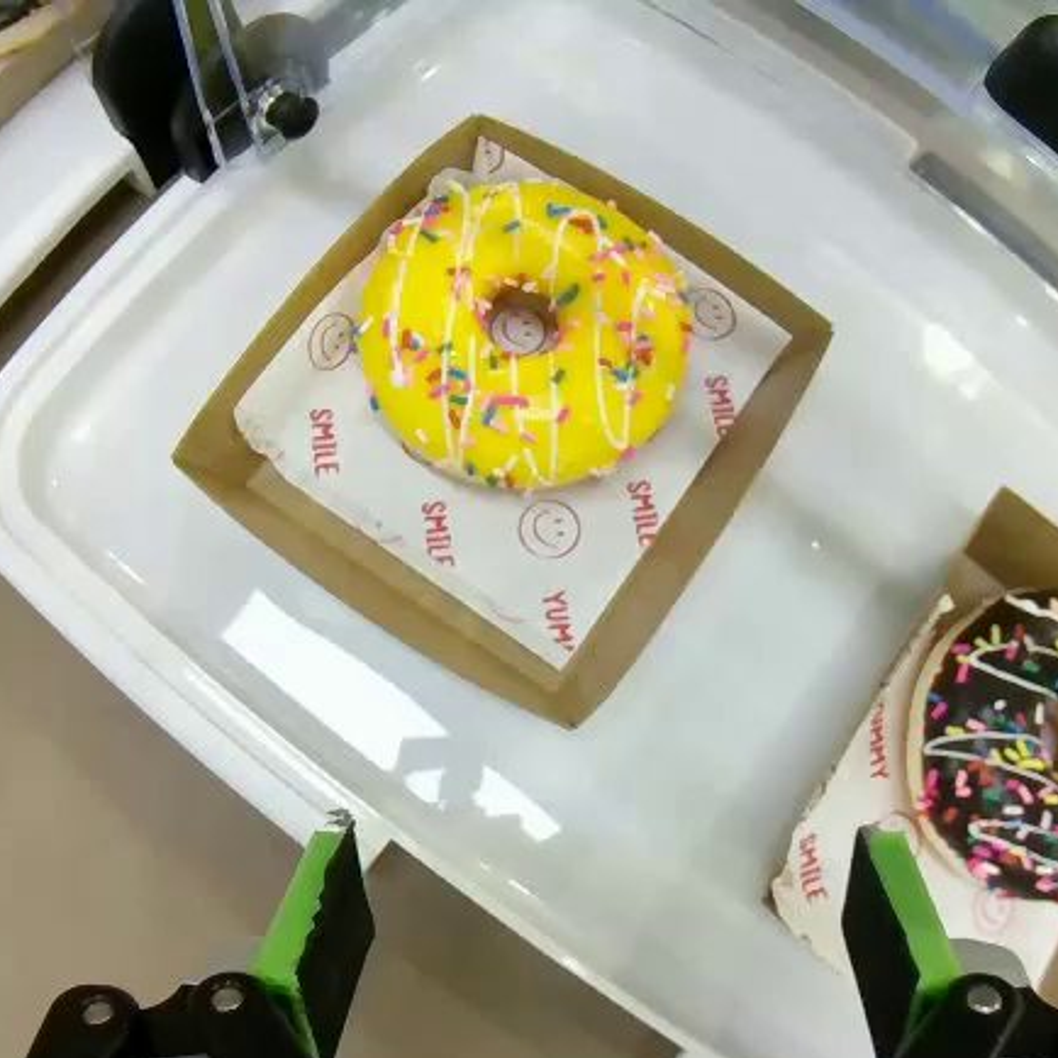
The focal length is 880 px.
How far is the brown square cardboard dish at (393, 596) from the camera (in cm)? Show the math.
Actual size ≈ 13.5 cm
Edge pixels: (314, 269), (710, 546)
Apparent size = √((710 − 314)² + (546 − 269)²) = 483 px
Distance from the camera = focal length × actual size ÷ apparent size = 880 × 13.5 ÷ 483 = 24.6 cm
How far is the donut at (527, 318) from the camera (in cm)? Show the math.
Actual size ≈ 8.9 cm
Edge pixels: (369, 283), (677, 385)
Apparent size = √((677 − 369)² + (385 − 283)²) = 324 px
Distance from the camera = focal length × actual size ÷ apparent size = 880 × 8.9 ÷ 324 = 24.2 cm
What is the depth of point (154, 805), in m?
0.233
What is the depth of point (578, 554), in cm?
24.4
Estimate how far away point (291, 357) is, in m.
0.233
